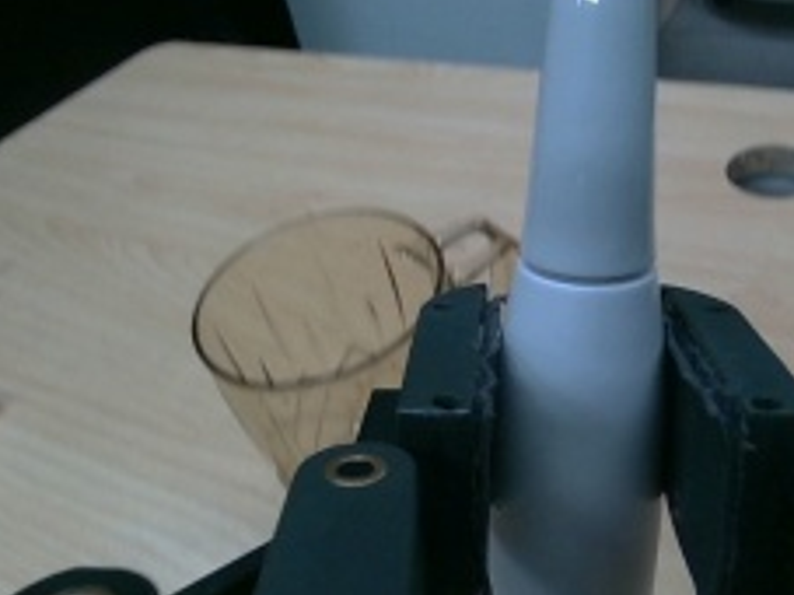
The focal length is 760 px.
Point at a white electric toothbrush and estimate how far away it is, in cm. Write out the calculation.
Position in the image: (575, 481)
Edge pixels: (513, 297), (660, 307)
Span in pixels = √((660 - 513)² + (307 - 297)²) = 147 px
Real span ≈ 1.7 cm
Depth = focal length · real span / span in pixels = 760 · 1.7 / 147 = 8.8 cm
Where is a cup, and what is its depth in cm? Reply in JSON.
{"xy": [313, 295], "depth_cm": 26.8}
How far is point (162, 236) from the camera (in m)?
0.45
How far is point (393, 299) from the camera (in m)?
0.27
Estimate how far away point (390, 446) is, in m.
0.07
